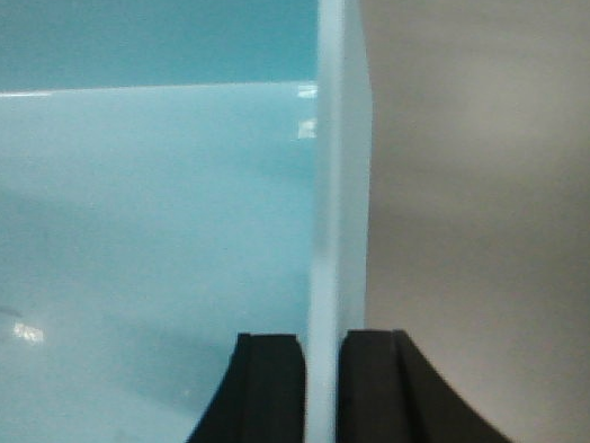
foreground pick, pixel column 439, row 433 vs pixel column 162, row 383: pixel column 439, row 433
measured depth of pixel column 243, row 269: 225 millimetres
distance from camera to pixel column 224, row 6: 196 millimetres
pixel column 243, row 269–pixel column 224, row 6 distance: 99 millimetres
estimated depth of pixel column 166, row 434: 222 millimetres
